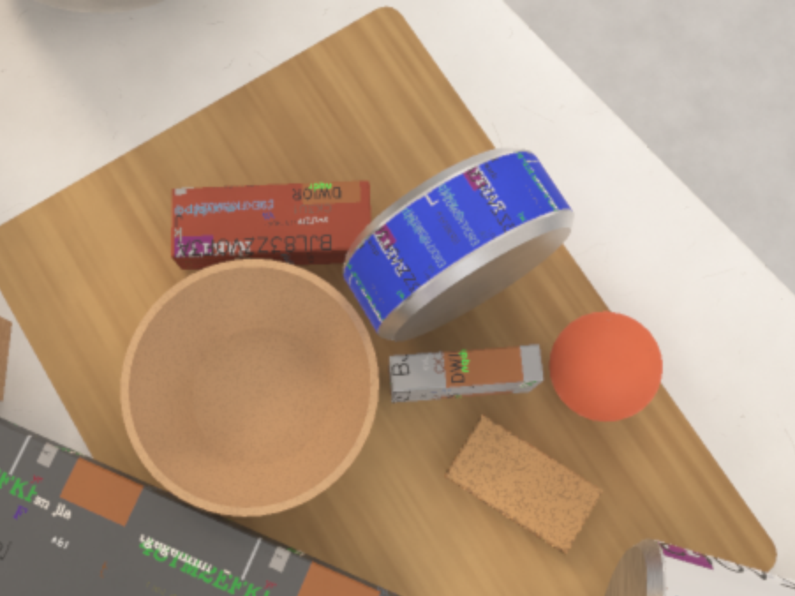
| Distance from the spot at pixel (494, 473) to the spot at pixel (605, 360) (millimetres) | 64 mm |
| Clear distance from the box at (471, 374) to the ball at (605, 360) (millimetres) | 6 mm |
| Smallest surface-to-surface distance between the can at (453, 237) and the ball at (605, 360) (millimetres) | 27 mm |
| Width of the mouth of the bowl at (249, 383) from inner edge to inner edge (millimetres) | 91 mm |
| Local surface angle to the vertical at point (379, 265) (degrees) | 40 degrees |
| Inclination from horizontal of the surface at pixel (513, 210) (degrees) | 19 degrees |
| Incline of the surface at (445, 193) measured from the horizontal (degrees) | 5 degrees |
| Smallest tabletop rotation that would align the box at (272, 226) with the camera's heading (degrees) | 83 degrees |
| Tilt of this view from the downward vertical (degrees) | 14 degrees |
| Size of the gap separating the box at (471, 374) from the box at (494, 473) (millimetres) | 8 mm |
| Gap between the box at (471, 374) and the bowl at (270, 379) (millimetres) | 5 mm |
